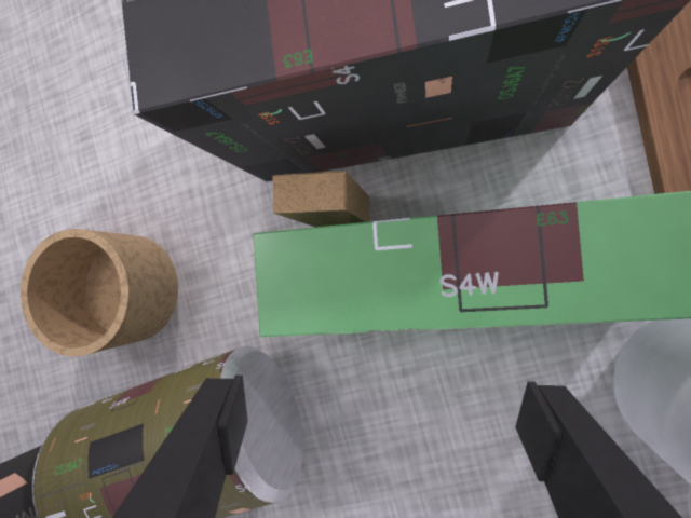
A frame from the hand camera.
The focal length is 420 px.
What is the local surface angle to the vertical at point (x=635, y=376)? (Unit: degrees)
2
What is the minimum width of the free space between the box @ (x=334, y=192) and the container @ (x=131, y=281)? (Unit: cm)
9.3
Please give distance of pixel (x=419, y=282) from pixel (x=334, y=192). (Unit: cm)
5.1
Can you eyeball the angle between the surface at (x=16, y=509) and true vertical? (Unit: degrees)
0
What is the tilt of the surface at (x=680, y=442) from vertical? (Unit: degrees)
1
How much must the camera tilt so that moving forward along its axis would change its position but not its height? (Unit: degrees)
78
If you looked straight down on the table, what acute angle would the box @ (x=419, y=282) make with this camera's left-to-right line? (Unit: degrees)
4
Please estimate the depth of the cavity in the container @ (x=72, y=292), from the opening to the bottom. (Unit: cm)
3.9
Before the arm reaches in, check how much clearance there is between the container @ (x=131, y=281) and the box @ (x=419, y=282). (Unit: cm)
7.9
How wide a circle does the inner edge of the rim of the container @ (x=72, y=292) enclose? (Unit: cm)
5.9
